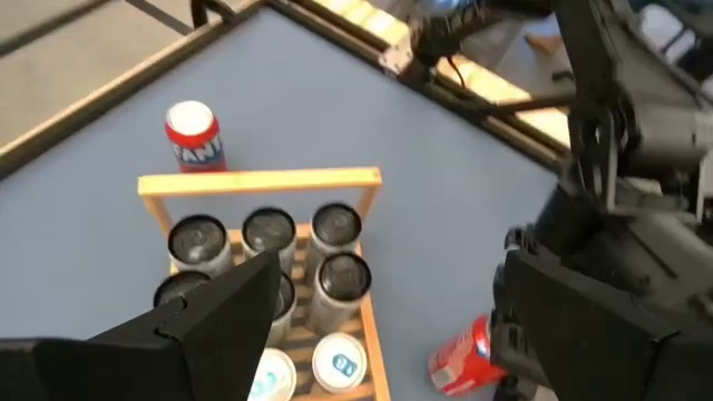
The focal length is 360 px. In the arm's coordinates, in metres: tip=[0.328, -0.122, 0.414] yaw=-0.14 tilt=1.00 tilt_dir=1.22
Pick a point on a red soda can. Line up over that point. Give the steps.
Red soda can: pixel (192, 121)
Where the gripper would land: (282, 388)
Error right in the image: about -0.146 m
Error up in the image: about 0.295 m
Image right, in the arm's axes = (cos(yaw), sin(yaw)) = (cos(-0.14), sin(-0.14)) = (0.990, -0.140)
Image up, in the arm's axes = (-sin(yaw), cos(yaw)) = (0.140, 0.990)
Move = error right * image right + error up * image up = -0.146 * (0.990, -0.140) + 0.295 * (0.140, 0.990) = (-0.103, 0.312) m
New position = tip + move = (0.328, -0.122) + (-0.103, 0.312) = (0.225, 0.190) m
Length of the move = sqrt((-0.103)^2 + 0.312^2) = 0.329 m
Lined up before moving (within 0.02 m)? 0.329 >= 0.02, so no
